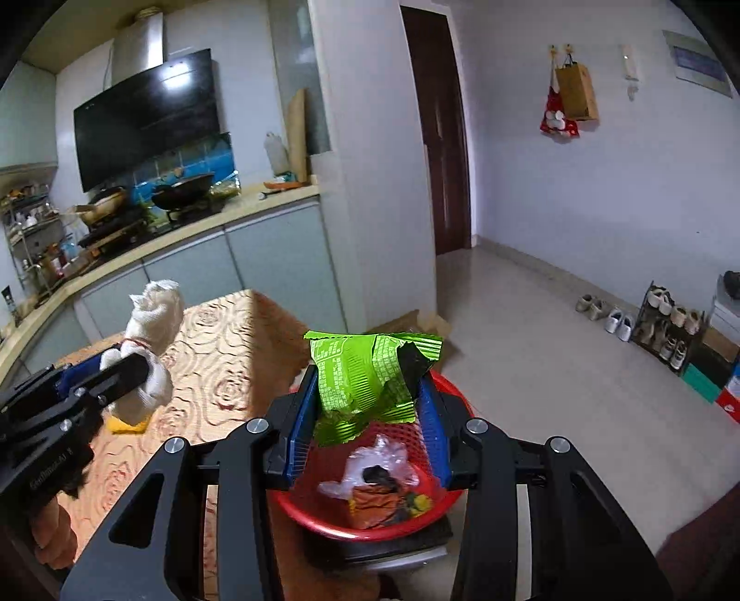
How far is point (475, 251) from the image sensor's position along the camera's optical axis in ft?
7.247

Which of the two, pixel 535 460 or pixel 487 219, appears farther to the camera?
pixel 487 219

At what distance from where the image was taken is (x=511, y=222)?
6.140ft

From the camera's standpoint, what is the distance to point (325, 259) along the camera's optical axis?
117.1 centimetres

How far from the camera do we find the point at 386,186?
2.815 feet

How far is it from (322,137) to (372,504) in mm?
1003

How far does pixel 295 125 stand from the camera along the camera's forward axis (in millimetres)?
937

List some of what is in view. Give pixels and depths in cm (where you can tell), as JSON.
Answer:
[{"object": "cardboard box", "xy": [426, 324], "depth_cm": 108.4}, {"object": "kitchen counter", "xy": [185, 231], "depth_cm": 87.1}, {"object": "rack", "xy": [666, 324]}, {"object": "red basket", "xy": [370, 522], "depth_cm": 25.1}, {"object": "crumpled green snack wrapper", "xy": [365, 374], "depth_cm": 10.0}]

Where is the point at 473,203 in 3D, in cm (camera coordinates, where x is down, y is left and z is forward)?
(-82.7, -87.3, 214.2)

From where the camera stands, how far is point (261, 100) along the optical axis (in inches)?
46.11

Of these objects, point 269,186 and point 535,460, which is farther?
point 269,186

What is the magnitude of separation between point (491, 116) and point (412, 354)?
2.187 m

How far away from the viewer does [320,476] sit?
0.313 meters

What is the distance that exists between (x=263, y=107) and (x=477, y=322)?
5.387 feet

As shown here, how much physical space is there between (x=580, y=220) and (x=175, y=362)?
6.394 ft

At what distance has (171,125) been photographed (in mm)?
954

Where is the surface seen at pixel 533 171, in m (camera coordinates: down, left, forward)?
(-0.873, -1.092, 1.499)

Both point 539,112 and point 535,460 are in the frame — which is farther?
point 539,112
